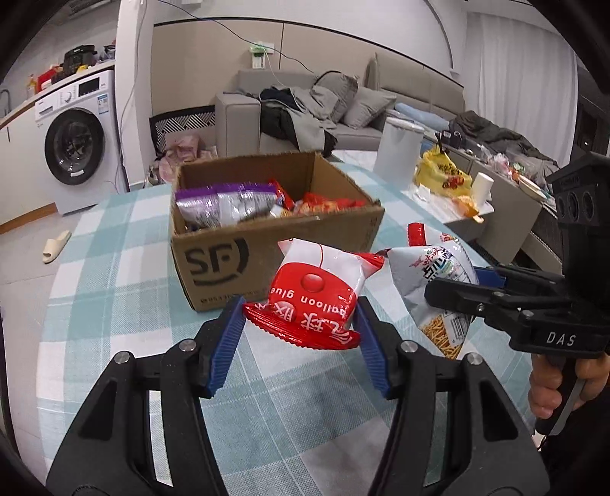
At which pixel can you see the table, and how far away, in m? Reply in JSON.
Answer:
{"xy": [114, 274], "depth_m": 0.296}

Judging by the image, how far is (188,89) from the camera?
1650 mm

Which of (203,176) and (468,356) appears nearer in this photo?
(468,356)

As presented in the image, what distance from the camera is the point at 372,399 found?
21.6 cm

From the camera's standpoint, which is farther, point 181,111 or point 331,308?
point 181,111

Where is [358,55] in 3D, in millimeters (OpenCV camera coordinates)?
(650, -2026, 1949)

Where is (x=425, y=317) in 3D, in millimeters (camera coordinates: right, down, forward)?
(107, 68, 171)

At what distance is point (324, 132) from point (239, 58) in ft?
3.805

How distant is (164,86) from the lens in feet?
5.018

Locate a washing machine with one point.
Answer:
(76, 148)

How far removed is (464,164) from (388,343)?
1618 mm

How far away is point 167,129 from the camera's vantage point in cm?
179.8

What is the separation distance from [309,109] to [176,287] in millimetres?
1757

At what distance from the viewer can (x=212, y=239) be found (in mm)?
207

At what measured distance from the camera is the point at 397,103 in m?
2.167

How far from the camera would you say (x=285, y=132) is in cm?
155.0

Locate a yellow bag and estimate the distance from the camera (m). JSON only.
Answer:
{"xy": [442, 173], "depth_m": 0.925}

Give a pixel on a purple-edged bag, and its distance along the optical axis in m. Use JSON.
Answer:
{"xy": [225, 202], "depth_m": 0.223}

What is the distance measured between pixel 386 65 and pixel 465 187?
209.4cm

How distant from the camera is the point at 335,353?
0.264 m

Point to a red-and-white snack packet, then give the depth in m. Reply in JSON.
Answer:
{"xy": [318, 295], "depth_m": 0.115}

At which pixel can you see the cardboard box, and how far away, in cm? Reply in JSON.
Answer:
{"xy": [228, 263], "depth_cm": 23.5}

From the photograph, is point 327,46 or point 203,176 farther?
point 327,46
